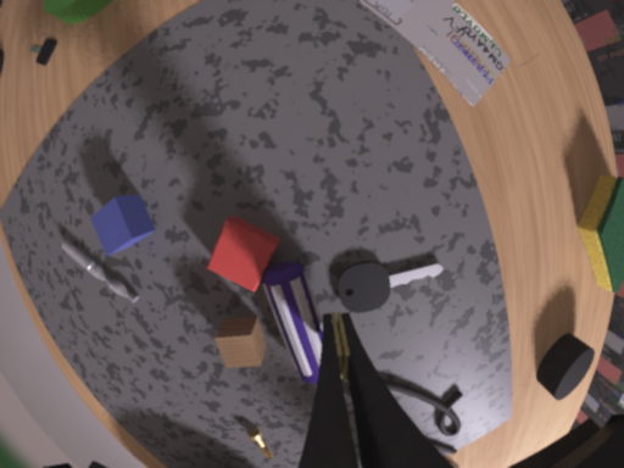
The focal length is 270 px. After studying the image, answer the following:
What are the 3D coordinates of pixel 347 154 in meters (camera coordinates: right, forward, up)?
(0.017, 0.121, 0.038)

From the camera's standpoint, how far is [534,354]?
151 mm

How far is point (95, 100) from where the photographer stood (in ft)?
0.363

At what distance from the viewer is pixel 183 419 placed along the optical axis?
15.6 centimetres

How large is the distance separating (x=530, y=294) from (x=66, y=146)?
0.332 meters

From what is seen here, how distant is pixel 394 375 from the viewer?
0.481ft

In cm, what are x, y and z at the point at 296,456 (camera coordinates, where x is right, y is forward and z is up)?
(-1.2, 16.4, -18.2)

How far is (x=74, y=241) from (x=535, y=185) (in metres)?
0.302

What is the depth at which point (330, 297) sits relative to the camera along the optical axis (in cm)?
13.5

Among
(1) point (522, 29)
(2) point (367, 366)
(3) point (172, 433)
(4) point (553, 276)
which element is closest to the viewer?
(2) point (367, 366)

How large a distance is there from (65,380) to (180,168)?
8.363ft

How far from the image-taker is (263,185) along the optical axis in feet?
0.405

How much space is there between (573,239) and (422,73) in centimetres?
16.7

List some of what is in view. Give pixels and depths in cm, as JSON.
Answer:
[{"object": "screwdriver", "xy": [296, 316], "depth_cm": 11.5}, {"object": "bolt", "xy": [256, 436], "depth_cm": 14.8}, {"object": "key", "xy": [375, 283], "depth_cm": 13.0}, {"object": "block", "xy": [241, 343], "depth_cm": 11.9}, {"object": "cube", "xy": [122, 223], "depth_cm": 10.4}]

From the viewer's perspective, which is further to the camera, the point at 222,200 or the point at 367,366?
the point at 222,200

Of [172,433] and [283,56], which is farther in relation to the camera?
[172,433]

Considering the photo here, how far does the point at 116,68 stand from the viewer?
10.7 cm

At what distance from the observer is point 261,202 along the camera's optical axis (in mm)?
125
